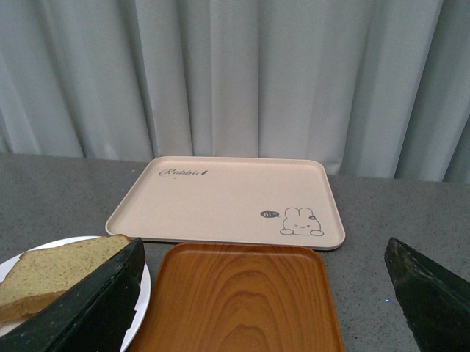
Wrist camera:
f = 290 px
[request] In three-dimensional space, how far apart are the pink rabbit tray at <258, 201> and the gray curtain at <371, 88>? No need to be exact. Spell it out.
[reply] thirty centimetres
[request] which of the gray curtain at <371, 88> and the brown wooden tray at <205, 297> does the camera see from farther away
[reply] the gray curtain
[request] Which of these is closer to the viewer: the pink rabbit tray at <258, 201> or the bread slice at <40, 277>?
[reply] the bread slice
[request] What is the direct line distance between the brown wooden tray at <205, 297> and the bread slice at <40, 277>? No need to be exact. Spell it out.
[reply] nineteen centimetres
